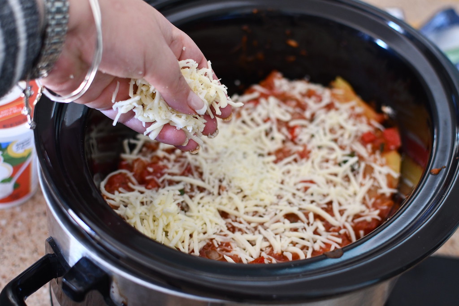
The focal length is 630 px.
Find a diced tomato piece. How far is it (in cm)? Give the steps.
Location: (118, 183)
Endpoints: (105, 186), (130, 180)
Span in the image = sqrt((130 - 105)^2 + (186 - 180)^2) = 26 px
Actual span: about 2.1 cm
Distance from the camera = focal length * actual span / span in the image = 630 * 2.1 / 26 = 50.9 cm
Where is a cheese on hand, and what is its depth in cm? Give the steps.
Location: (165, 113)
Endpoints: (114, 109), (241, 103)
Span in the image = sqrt((241 - 114)^2 + (109 - 103)^2) = 127 px
Actual span: about 8.9 cm
Distance from the camera = focal length * actual span / span in the image = 630 * 8.9 / 127 = 44.1 cm
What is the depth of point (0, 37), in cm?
35.3
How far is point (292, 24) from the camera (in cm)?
58.4
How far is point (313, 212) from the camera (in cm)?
51.8
